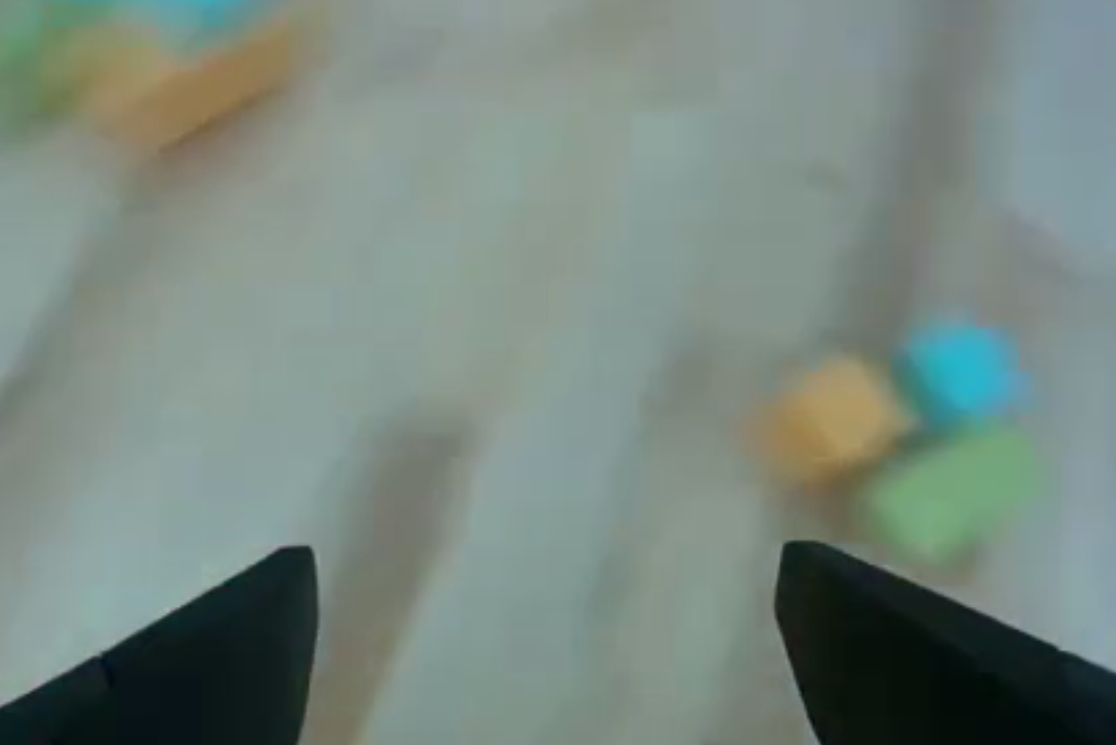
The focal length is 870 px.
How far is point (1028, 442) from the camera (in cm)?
30.8
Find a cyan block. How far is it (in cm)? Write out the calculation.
Position in the image: (964, 383)
Endpoints: (941, 325), (978, 421)
Size in the image = sqrt((978 - 941)^2 + (421 - 325)^2) = 103 px
Physical size: about 3.3 cm
Distance from the camera = focal length * physical size / size in the image = 870 * 3.3 / 103 = 27.9 cm
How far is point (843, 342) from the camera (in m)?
0.304
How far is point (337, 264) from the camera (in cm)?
27.3
